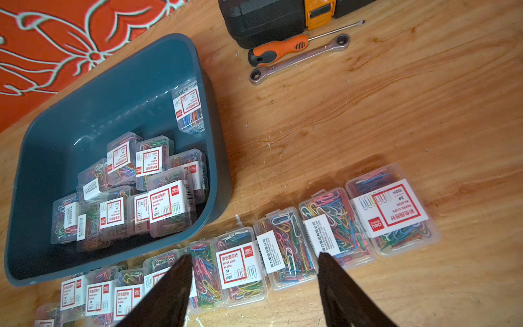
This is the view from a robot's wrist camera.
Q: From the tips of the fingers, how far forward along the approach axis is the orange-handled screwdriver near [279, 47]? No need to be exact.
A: 0.22 metres.
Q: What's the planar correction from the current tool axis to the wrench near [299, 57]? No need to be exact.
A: Right 0.06 metres, up 0.09 metres.
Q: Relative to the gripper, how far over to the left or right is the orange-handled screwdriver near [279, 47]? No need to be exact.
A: Right 0.03 metres.
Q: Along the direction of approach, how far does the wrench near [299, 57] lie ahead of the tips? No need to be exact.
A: 0.22 metres.
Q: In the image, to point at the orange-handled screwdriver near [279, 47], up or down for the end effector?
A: Up.
